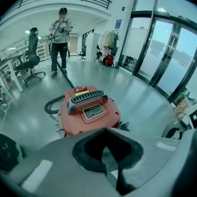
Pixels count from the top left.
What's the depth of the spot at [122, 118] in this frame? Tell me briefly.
The spot at [122, 118] sits 0.62 m from the camera.
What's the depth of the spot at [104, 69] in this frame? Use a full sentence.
The distance from the camera to the spot at [104, 69] comes out to 1.82 m.
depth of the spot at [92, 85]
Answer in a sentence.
Relative to the camera, the spot at [92, 85] sits at a depth of 1.04 m.
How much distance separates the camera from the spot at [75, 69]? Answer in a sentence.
In camera coordinates, the spot at [75, 69] has a depth of 1.53 m.
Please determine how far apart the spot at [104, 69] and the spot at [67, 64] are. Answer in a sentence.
The segment joining the spot at [104, 69] and the spot at [67, 64] has a length of 1.51 m.
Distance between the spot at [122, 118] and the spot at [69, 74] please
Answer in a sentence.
Measured point to point, the spot at [122, 118] and the spot at [69, 74] are 1.42 m apart.
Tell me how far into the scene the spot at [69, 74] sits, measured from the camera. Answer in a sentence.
Measured from the camera, the spot at [69, 74] is 1.28 m away.
